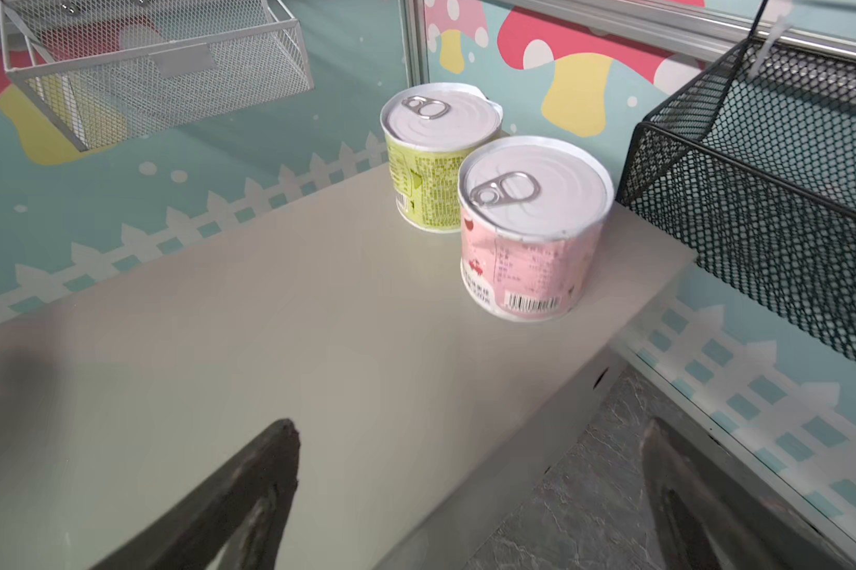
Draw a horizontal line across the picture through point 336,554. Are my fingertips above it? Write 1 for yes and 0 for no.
1.
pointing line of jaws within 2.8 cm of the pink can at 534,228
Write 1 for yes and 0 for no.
0
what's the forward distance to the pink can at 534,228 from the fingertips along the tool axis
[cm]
8 cm.
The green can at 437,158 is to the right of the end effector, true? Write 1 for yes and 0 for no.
0
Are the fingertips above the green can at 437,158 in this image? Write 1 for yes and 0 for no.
0.
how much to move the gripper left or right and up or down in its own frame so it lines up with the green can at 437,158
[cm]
Left: 1 cm, then up: 4 cm.
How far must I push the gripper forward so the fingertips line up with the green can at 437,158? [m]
0.13 m.
